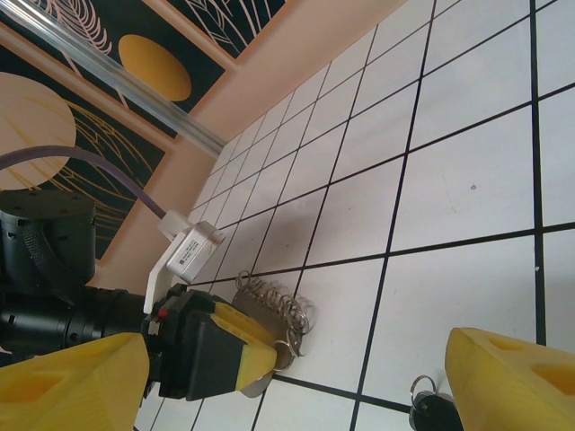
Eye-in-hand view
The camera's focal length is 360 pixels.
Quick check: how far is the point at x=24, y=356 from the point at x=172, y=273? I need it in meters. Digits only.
0.12
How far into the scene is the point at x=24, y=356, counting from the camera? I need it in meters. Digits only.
0.25
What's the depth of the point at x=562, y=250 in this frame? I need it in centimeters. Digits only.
17
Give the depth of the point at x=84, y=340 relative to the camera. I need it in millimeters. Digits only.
240
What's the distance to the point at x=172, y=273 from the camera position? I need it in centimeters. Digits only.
27
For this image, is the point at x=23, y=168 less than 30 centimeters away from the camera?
No
